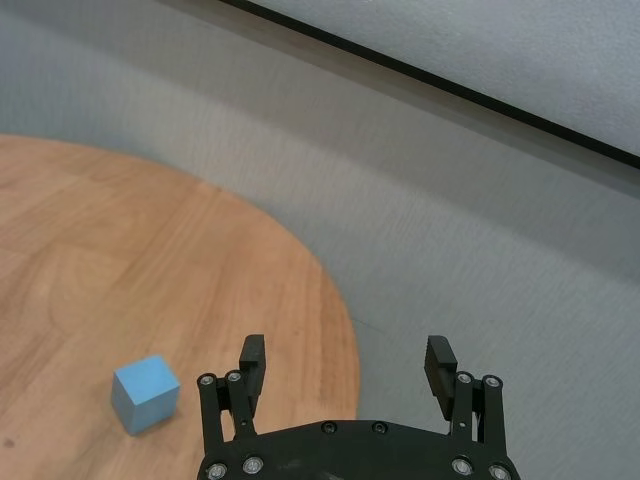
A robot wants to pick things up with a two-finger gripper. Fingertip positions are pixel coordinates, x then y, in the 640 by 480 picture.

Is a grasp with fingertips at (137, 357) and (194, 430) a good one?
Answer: Yes

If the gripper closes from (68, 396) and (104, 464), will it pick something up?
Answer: No

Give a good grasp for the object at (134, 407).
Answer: [[108, 381], [154, 437]]

